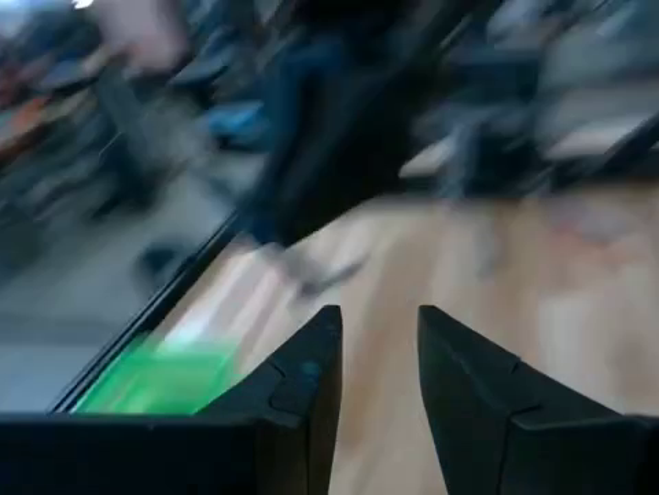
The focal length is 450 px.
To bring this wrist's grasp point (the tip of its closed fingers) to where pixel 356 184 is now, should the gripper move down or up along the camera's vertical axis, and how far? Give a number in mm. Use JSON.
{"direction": "up", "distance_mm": 45}

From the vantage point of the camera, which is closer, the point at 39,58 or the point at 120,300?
the point at 120,300

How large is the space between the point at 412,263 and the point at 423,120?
0.325 meters

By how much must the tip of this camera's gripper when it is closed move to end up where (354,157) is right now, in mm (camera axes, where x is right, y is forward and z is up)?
(-4, 65, 55)

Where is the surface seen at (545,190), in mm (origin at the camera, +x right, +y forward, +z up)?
(268, 541, 71)

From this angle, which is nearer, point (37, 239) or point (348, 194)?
point (348, 194)

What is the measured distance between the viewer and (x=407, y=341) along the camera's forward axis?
0.394m

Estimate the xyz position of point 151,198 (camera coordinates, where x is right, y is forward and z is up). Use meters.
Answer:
(-1.399, 3.549, 0.385)

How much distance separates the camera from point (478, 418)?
0.068 metres

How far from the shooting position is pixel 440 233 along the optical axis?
534 millimetres

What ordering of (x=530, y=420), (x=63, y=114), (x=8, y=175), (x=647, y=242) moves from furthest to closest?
(x=63, y=114)
(x=8, y=175)
(x=647, y=242)
(x=530, y=420)

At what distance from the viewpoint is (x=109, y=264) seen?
286.4 cm

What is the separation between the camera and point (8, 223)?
3.294 meters

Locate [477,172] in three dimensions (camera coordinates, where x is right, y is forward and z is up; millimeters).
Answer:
(189, 563, 96)

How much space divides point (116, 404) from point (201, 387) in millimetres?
71

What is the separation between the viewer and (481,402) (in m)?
0.067

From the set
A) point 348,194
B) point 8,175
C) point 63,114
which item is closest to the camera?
point 348,194

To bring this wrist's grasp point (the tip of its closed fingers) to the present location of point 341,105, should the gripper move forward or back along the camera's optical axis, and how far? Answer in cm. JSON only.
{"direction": "forward", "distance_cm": 6.8}

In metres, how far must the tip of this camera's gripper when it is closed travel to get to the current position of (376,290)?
0.363

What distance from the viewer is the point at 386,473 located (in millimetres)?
294

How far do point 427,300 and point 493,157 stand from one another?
0.750 feet

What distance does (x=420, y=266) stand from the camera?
0.486m

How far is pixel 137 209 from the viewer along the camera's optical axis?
3.535m

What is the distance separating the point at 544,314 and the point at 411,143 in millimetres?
266

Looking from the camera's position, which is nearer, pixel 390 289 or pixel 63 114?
pixel 390 289

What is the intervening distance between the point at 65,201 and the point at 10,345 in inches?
67.27

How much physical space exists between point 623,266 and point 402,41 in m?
0.344
